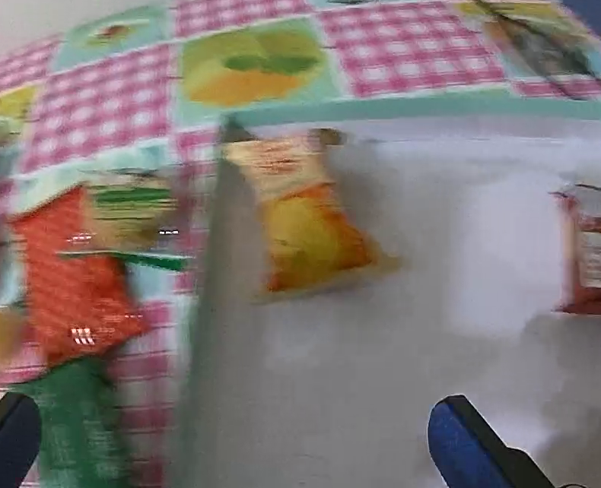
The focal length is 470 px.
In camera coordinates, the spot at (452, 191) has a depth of 10 inches.
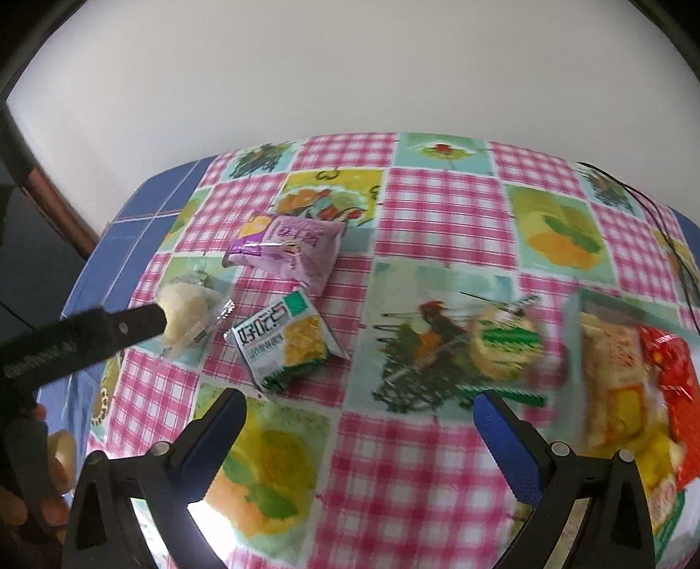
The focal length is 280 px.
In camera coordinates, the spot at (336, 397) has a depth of 7 inches.
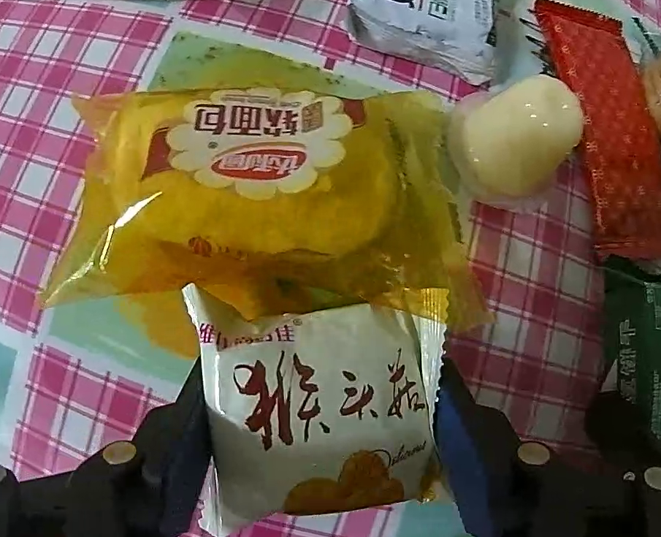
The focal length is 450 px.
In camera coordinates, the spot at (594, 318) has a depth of 6 inches.
